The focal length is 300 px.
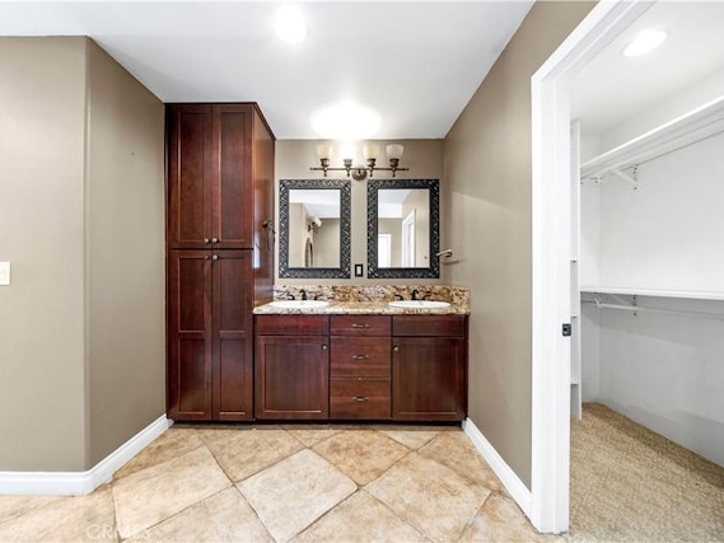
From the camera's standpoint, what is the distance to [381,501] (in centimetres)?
147

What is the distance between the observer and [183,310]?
2118 millimetres

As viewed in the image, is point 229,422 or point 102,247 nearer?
point 102,247

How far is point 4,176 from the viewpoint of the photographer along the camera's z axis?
1463 mm

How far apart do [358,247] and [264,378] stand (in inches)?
54.2

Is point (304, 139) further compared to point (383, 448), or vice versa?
point (304, 139)

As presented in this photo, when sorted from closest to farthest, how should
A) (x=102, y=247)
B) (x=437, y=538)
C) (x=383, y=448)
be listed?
(x=437, y=538), (x=102, y=247), (x=383, y=448)

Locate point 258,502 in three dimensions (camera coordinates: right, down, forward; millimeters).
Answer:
(-512, 1141, 1434)

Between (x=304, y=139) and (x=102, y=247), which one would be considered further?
(x=304, y=139)

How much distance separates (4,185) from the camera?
146cm

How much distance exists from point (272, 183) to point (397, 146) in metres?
1.16

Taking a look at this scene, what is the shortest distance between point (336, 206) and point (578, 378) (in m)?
2.39

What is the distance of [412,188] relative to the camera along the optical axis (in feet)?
9.14

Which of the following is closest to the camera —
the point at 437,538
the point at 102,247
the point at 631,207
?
the point at 437,538

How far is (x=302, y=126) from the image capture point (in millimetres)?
2504

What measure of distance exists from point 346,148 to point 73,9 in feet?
6.10

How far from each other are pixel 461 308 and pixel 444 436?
2.98 feet

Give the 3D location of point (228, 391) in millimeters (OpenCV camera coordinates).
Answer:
(-985, 876, 2123)

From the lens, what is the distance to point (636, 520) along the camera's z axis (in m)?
1.41

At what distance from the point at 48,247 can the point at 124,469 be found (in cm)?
132

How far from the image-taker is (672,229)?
212 centimetres

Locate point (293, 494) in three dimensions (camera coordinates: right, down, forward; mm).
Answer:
(-357, 1142, 1501)

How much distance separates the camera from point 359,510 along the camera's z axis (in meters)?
1.41
